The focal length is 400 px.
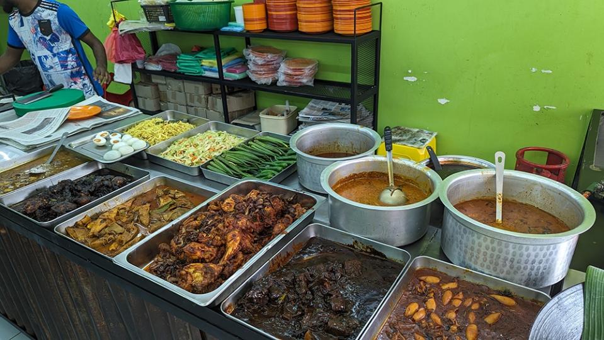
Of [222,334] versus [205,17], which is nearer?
[222,334]

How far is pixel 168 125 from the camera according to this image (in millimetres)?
3057

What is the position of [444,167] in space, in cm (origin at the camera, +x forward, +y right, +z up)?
(226, 81, 2)

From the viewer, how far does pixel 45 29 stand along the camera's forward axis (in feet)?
12.5

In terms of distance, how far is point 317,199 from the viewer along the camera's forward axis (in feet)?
6.09

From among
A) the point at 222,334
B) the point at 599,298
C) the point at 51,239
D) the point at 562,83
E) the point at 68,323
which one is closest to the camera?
the point at 599,298

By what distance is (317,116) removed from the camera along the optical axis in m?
3.91

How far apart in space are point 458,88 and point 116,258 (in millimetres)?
2964

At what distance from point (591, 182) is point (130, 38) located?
458 cm

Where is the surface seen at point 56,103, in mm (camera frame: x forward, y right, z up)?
(3184, -1966, 533)

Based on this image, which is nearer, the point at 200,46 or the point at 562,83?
the point at 562,83

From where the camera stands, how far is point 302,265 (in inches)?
61.1

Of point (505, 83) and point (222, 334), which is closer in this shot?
point (222, 334)

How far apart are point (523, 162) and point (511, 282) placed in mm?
1901

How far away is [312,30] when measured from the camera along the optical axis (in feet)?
11.3

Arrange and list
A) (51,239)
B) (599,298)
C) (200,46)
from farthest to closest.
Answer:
(200,46) → (51,239) → (599,298)

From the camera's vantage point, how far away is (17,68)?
22.4 feet

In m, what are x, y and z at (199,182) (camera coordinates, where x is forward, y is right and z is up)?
(2.29, -0.59, -0.07)

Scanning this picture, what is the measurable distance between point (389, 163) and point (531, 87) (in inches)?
81.2

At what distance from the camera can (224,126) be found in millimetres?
3025

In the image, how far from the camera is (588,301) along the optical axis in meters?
0.95

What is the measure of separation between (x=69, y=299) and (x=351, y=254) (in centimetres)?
163

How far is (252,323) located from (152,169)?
4.87 ft
